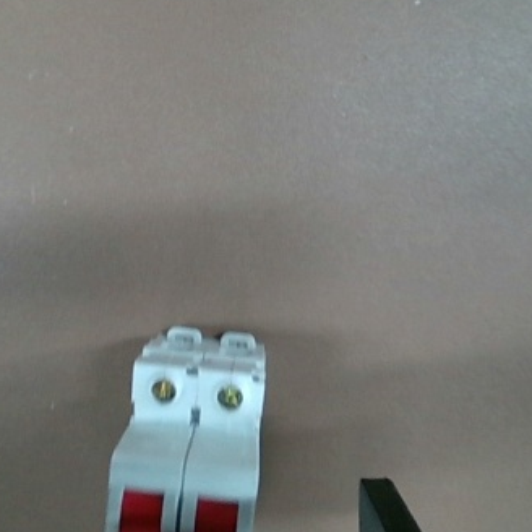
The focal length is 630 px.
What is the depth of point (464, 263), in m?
0.199
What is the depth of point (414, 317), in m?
0.202
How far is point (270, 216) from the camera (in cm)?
20.2
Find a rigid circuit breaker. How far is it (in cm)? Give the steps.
Pixel: (184, 495)
Endpoints: (110, 474), (257, 489)
Span in pixels = √((257 - 110)² + (489 - 474)²) = 148 px
Real span ≈ 3.5 cm
Depth = focal length · real span / span in pixels = 630 · 3.5 / 148 = 14.9 cm
